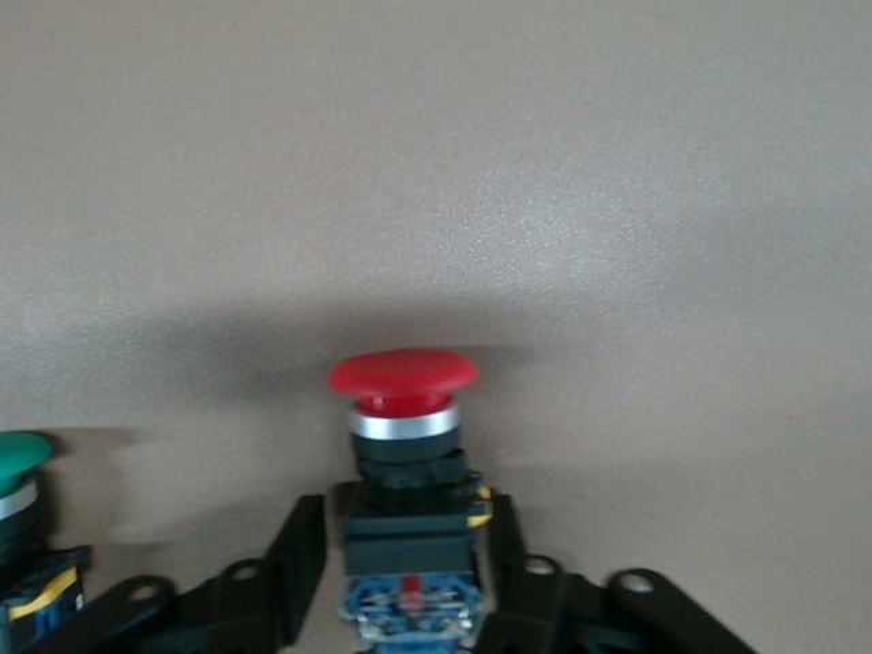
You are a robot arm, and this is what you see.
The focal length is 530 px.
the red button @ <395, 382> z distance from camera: 5 inches
